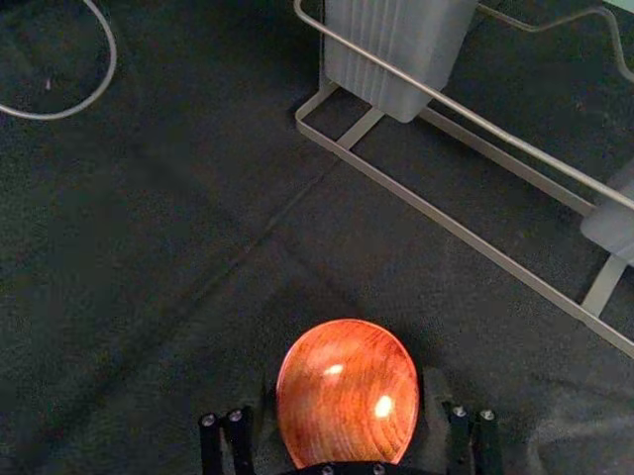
I'd like the distance from the camera to the point at (361,438). In mm, please.
That's 167 millimetres.
Report the depth value at the point at (533,149). In mm, please.
Close to 152 millimetres.
How far is the point at (585,123) to the point at (571,445), in mm?
About 204 millimetres, straight-line.
Depth to the point at (585,123), please. In mm, please.
Maybe 262 millimetres.
Is it the case that the point at (224,171) lies farther from the camera than the point at (368,450)? Reply YES or NO.
YES.
How far does the point at (556,402) lie from the point of view of this shot, in mm?
186 millimetres, roughly.
Camera-to-point at (571,445) range, in mm?
Close to 178 millimetres.
